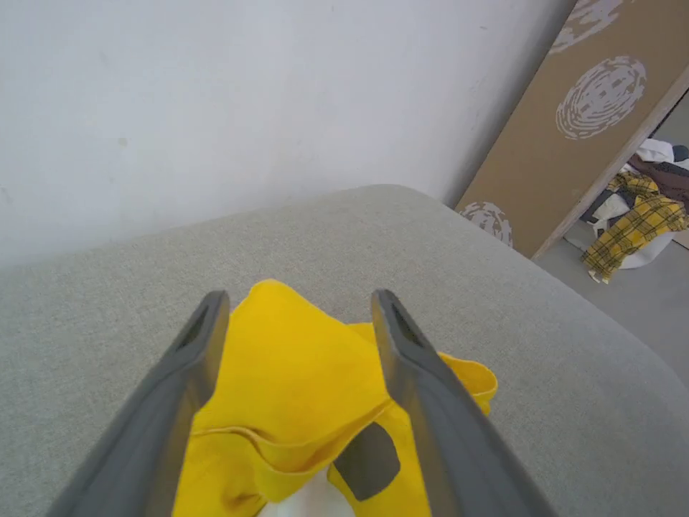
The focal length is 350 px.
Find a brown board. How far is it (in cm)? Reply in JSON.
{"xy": [595, 115], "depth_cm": 71.3}
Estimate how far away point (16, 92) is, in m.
0.311
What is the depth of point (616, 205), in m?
1.135
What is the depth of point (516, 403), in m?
0.288
